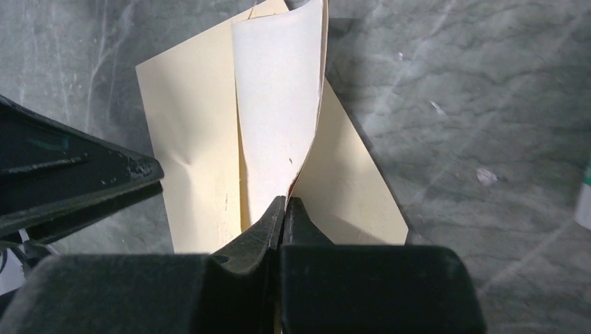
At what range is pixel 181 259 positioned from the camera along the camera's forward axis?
0.033m

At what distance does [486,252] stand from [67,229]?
228 millimetres

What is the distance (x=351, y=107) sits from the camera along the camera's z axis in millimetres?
130

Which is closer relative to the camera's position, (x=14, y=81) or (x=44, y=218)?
(x=44, y=218)

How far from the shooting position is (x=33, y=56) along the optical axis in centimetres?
29.4

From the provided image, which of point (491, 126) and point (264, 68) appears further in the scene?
point (264, 68)

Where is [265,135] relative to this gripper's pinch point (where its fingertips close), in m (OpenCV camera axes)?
(-0.012, -0.034, 0.005)

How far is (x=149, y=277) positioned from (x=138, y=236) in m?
0.250

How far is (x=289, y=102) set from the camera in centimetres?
14.2

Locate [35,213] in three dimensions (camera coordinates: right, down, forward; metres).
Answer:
(-0.126, 0.023, 0.142)

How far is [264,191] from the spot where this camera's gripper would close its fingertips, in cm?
1.9

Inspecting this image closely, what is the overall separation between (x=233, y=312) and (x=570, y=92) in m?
0.113

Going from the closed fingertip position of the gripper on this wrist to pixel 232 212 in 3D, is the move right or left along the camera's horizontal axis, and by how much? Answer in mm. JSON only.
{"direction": "left", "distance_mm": 35}

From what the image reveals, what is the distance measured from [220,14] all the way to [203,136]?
0.069 meters

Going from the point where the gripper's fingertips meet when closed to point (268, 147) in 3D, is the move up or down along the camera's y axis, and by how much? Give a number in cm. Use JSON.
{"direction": "up", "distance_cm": 2.8}

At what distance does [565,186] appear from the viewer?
0.097 meters

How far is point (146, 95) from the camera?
0.207 metres

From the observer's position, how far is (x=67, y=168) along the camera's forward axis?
0.158 meters

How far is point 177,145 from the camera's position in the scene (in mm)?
198

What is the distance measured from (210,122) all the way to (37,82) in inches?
9.86

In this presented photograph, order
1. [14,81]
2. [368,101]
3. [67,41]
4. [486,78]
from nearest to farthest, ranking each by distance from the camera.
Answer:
[486,78], [368,101], [67,41], [14,81]

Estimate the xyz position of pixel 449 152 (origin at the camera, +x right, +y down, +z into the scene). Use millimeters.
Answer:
(56, -5, 113)

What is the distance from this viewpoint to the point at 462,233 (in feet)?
0.380

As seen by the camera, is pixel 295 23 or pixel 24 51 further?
pixel 24 51

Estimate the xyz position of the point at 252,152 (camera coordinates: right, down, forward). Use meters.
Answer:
(-0.026, -0.007, 0.162)

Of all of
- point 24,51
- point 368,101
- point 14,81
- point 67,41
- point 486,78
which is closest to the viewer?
point 486,78

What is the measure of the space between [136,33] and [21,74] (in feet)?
0.716
